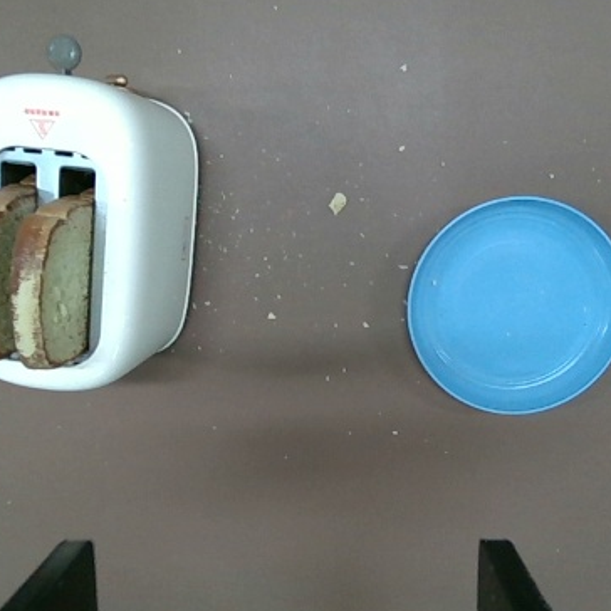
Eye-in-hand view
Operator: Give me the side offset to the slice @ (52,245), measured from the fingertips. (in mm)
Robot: The left/right displacement of the slice @ (52,245) relative to the tool tip is 156 mm to the left.
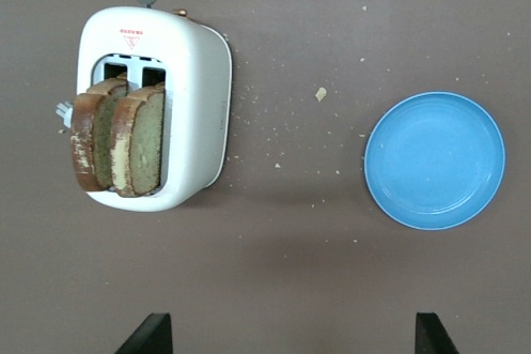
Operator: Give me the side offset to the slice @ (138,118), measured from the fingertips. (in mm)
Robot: The left/right displacement of the slice @ (138,118) relative to the tool tip is 161 mm to the left.
